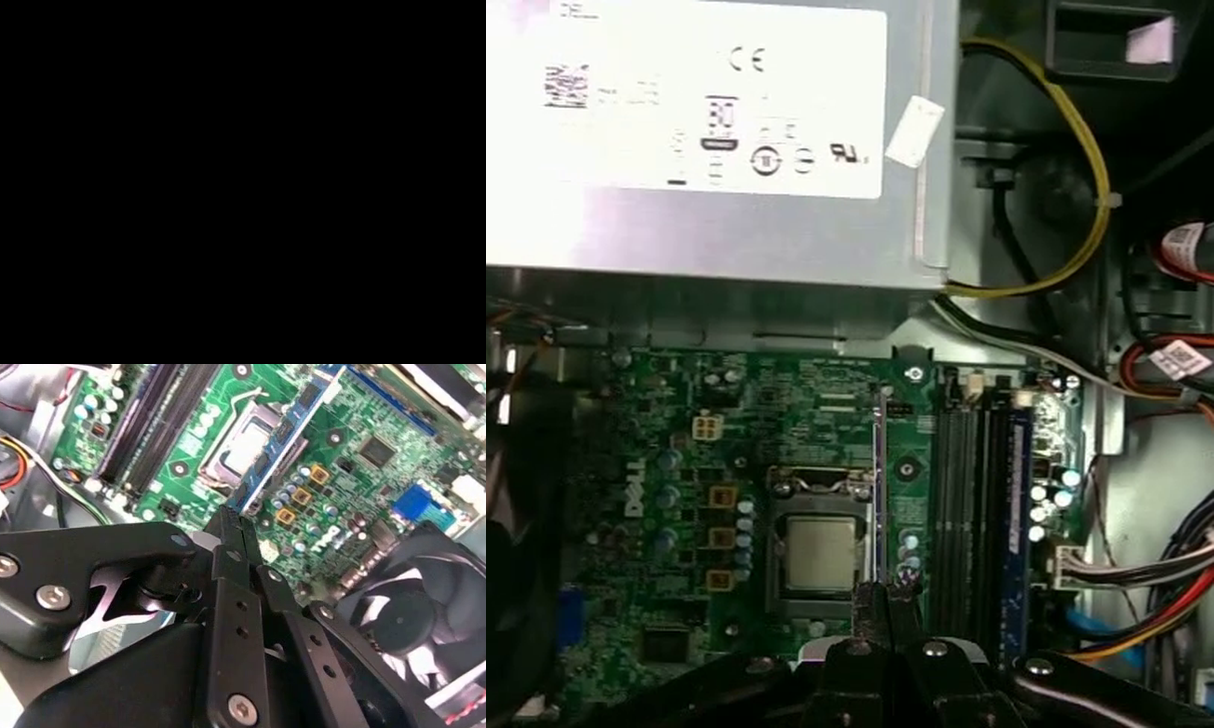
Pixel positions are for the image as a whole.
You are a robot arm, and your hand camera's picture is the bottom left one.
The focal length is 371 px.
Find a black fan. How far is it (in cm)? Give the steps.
Location: (413, 614)
Opposite edges: (389, 655), (483, 563)
Span in pixels = √((483 - 389)² + (655 - 563)²) = 132 px
Real span ≈ 6.3 cm
Distance from the camera = focal length · real span / span in pixels = 371 · 6.3 / 132 = 17.7 cm
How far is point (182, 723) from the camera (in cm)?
6.5
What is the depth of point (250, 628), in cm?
8.8
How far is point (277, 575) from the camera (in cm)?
13.3
